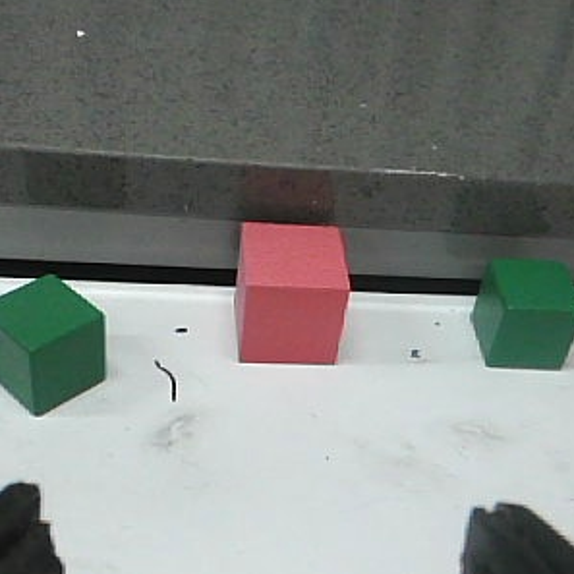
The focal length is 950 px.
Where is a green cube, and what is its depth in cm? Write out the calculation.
Position in the image: (41, 333)
Edges: (17, 290), (74, 395)
Span in the image = √((74 - 17)² + (395 - 290)²) = 119 px
Physical span ≈ 6.5 cm
Distance = focal length · physical span / span in the image = 950 · 6.5 / 119 = 51.9 cm
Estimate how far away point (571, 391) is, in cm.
57.8
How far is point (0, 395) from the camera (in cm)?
52.6
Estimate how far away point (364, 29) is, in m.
0.71
